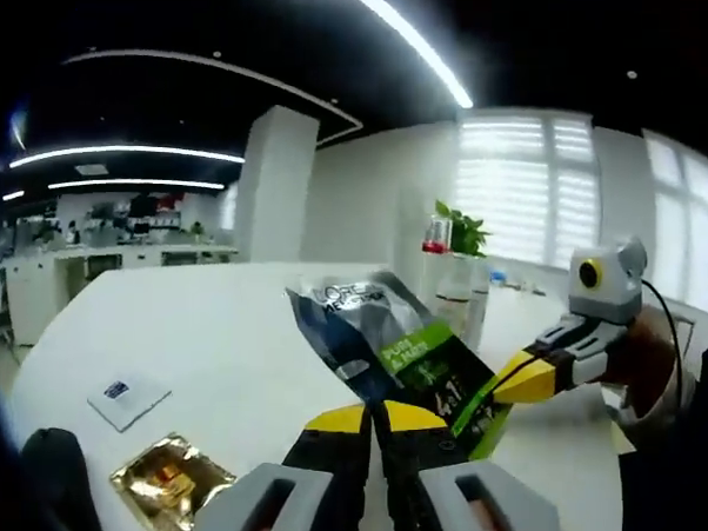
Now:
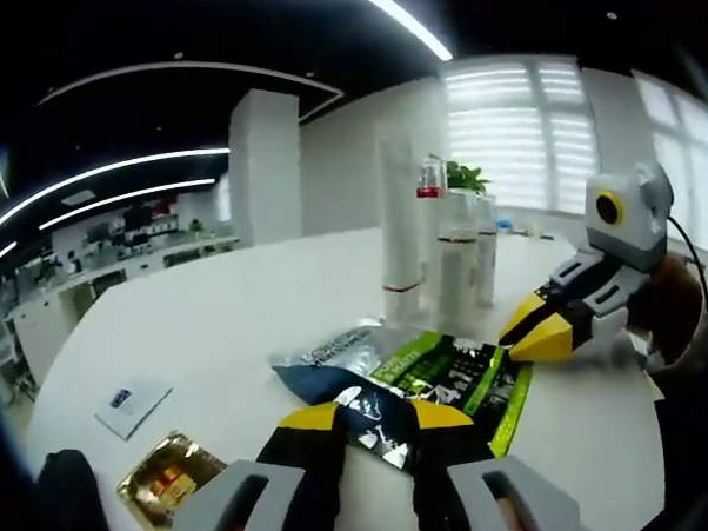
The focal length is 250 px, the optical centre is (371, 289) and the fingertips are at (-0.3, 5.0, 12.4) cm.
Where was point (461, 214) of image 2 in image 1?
[459, 275]
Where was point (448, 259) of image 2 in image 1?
[442, 312]
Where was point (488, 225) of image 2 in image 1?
[482, 285]
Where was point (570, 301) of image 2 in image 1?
[554, 350]
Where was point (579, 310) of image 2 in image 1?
[561, 355]
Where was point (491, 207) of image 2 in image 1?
[486, 269]
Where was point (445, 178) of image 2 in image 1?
[449, 235]
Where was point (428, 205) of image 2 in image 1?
[431, 260]
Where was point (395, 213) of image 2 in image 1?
[398, 253]
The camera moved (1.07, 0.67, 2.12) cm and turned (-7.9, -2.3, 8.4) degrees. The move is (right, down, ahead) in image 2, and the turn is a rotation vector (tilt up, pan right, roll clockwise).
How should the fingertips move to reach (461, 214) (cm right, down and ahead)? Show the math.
Match in image 1: (459, 275)
Lens distortion: too large to triangulate
Depth by eye ≈ 18.5 cm
Right of the camera ≈ 7.2 cm
Down from the camera ≈ -6.0 cm
From the fingertips = (right, down, depth) - fingertips = (7.2, -6.0, 18.5) - (-0.3, 5.0, 12.4) = (7.5, -11.0, 6.1) cm
Between the fingers? no
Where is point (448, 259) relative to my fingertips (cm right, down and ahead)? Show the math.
Match in image 1: (442, 312)
Lens distortion: small
Corrected for the turn = (442, 312) rotated by (7.9, 2.3, -8.4) degrees = (453, 266)
Parallax in y = 266 - 259 = 7 px, too small to triangulate
Depth by eye ≈ 19.5 cm
Right of the camera ≈ 6.3 cm
Down from the camera ≈ -2.4 cm
From the fingertips = (right, down, depth) - fingertips = (6.3, -2.4, 19.5) - (-0.3, 5.0, 12.4) = (6.6, -7.4, 7.1) cm
Between the fingers? no
